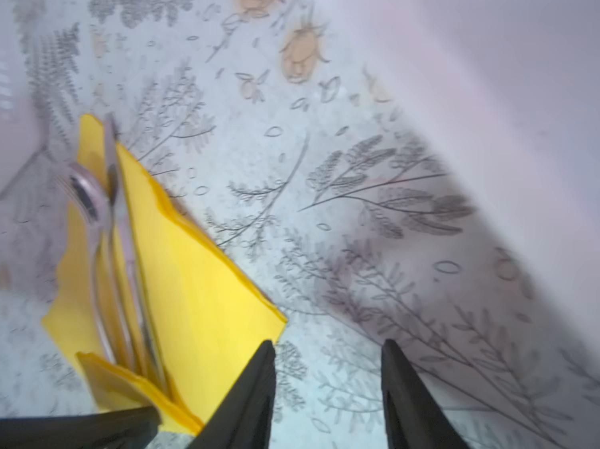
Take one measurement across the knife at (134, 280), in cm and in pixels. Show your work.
Physical span: about 16.2 cm
Edge pixels: (104, 124), (153, 376)
Span in the image = sqrt((153 - 104)^2 + (376 - 124)^2) = 257 px
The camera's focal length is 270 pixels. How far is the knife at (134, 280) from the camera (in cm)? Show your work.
Depth = focal length * physical span / span in the image = 270 * 16.2 / 257 = 17.0 cm
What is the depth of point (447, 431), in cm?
5.9
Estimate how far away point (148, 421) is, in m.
0.161
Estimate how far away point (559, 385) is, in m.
0.077
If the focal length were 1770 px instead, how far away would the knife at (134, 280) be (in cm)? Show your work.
Depth = focal length * physical span / span in the image = 1770 * 16.2 / 257 = 111.6 cm
